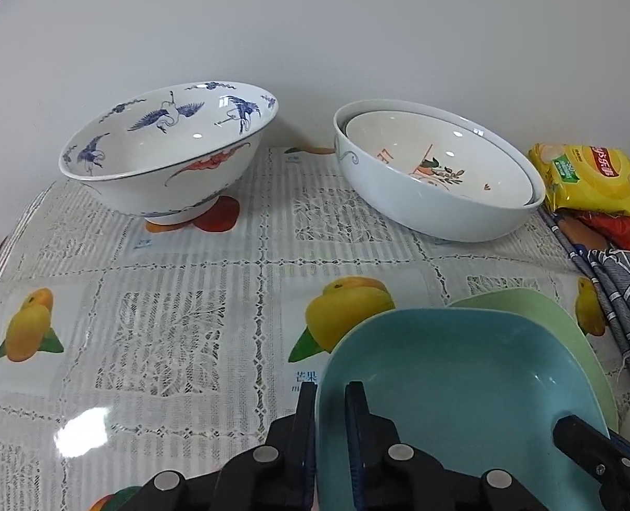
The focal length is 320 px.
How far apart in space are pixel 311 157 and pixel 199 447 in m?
0.291

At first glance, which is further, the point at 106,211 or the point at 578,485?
the point at 106,211

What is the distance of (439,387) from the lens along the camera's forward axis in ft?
0.419

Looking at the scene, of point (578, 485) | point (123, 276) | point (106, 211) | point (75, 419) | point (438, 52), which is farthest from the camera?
point (438, 52)

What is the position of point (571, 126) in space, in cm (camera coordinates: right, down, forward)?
(38.0, -22.2, 34.3)

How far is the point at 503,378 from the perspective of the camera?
0.428ft

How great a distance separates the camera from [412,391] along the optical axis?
126mm

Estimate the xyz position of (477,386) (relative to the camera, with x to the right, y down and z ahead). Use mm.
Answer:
(78, 60, 128)

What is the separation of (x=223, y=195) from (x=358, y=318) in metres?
0.173

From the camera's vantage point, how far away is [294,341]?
178 mm

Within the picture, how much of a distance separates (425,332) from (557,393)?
0.271 feet

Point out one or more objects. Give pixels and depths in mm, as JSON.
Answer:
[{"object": "crane-painted bowl", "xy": [169, 147], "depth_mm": 286}, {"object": "table", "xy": [179, 287], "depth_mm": 203}, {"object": "large white bowl", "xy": [439, 209], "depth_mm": 202}, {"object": "lemon-print bowl", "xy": [439, 157], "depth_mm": 324}]

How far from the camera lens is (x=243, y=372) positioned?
0.164 m

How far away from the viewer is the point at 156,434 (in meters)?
0.135

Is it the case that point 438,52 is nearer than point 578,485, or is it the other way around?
point 578,485

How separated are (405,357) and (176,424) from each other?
0.122m

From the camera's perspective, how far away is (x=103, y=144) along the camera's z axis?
237mm

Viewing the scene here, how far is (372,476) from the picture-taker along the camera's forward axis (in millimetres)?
63
